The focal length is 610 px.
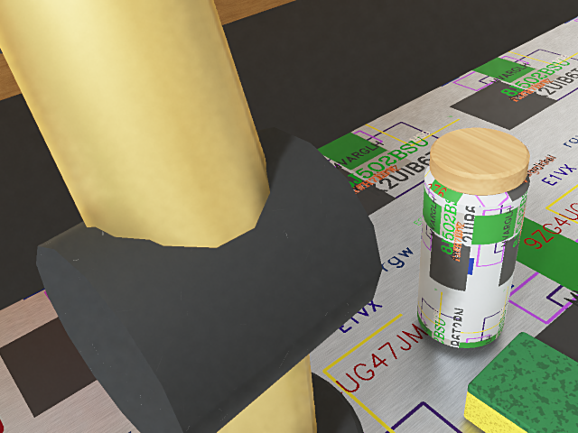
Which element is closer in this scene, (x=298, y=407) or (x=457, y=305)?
(x=298, y=407)

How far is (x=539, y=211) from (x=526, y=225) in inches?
0.97

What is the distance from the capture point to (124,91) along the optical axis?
200 mm

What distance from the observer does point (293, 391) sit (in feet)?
0.941

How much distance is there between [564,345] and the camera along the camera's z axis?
439 millimetres

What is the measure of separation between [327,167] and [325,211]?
0.84 inches

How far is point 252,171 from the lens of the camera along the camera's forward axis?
236 millimetres

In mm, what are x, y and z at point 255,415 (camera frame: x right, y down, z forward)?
(-15, 89, 275)

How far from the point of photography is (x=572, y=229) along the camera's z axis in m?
0.538

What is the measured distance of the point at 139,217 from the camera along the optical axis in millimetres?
219

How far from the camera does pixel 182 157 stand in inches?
8.36

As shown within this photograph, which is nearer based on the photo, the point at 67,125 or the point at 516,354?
the point at 67,125

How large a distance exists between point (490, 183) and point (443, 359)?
14.7 centimetres

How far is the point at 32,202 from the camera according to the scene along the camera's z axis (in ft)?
6.788

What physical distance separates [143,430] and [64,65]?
160 millimetres

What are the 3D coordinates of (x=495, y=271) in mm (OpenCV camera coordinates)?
(132, 36, 395)

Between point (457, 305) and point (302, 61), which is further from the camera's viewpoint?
point (302, 61)
